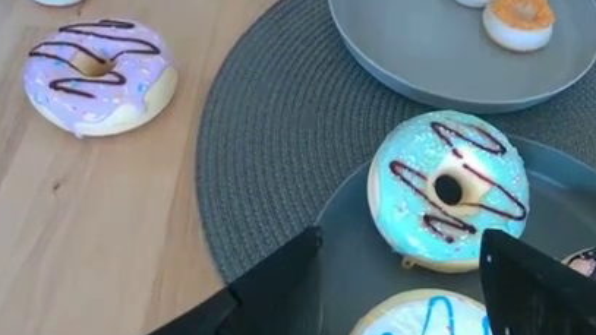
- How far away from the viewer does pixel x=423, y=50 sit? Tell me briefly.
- The range from the camera to pixel x=423, y=50 is 32.2 cm.
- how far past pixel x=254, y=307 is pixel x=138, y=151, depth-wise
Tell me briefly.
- Along the optical axis, pixel x=138, y=151 is offset behind pixel x=254, y=307 by 21.8 cm.
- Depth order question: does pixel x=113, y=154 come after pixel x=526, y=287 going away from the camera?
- yes
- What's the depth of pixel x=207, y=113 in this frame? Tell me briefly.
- The distance from the camera to pixel x=207, y=113 is 30.0 cm.
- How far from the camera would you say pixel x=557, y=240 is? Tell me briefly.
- Along the camera's viewing axis, pixel x=557, y=240 is 23.9 cm out.
